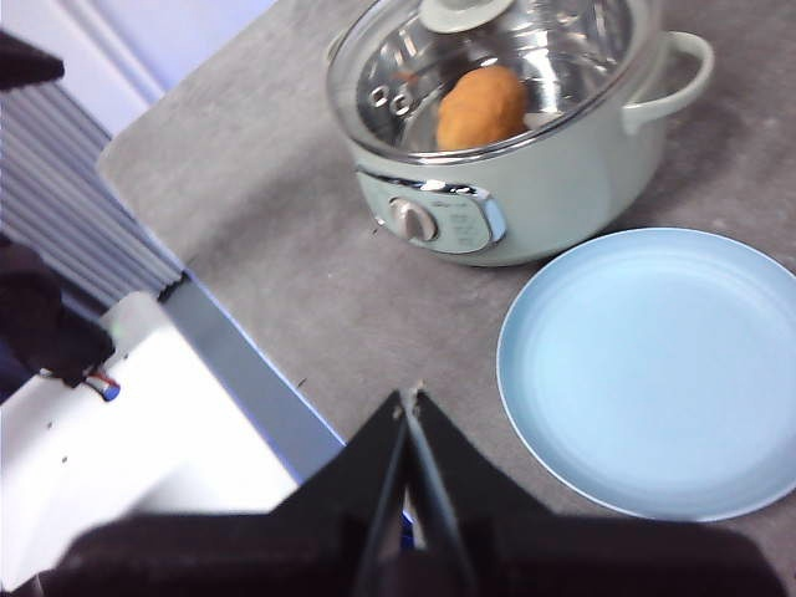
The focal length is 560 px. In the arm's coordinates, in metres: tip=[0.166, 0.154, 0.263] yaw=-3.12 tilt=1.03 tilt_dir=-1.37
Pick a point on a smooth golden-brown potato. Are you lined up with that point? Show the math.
Smooth golden-brown potato: pixel (481, 112)
Going straight down, the gripper lands at: (526, 586)
Offset right in the image ≈ 0.014 m (measured in the arm's xy plane; from this camera angle, the point appears left of the landing spot)
Offset up in the image ≈ 0.292 m
Image right, in the arm's axes = (cos(yaw), sin(yaw)) = (cos(-3.12), sin(-3.12)) = (-1.000, -0.022)
Image up, in the arm's axes = (-sin(yaw), cos(yaw)) = (0.022, -1.000)
Move = offset right × image right + offset up × image up = 0.014 × (-1.000, -0.022) + 0.292 × (0.022, -1.000) = (-0.008, -0.292) m
New position = tip + move = (0.166, 0.154) + (-0.008, -0.292) = (0.158, -0.138) m
Length of the move = √((-0.008)² + (-0.292)²) = 0.292 m
Lined up (within 0.02 m)? 0.292 ≥ 0.02, so no
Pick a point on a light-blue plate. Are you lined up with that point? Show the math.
Light-blue plate: pixel (648, 345)
Going straight down, the gripper lands at: (526, 586)
Offset right in the image ≈ 0.099 m
Offset up in the image ≈ 0.142 m
Image right, in the arm's axes = (cos(yaw), sin(yaw)) = (cos(-3.12), sin(-3.12)) = (-1.000, -0.022)
Image up, in the arm's axes = (-sin(yaw), cos(yaw)) = (0.022, -1.000)
Move = offset right × image right + offset up × image up = 0.099 × (-1.000, -0.022) + 0.142 × (0.022, -1.000) = (-0.096, -0.144) m
New position = tip + move = (0.166, 0.154) + (-0.096, -0.144) = (0.070, 0.010) m
Length of the move = √((-0.096)² + (-0.144)²) = 0.173 m
Lined up (within 0.02 m)? 0.173 ≥ 0.02, so no
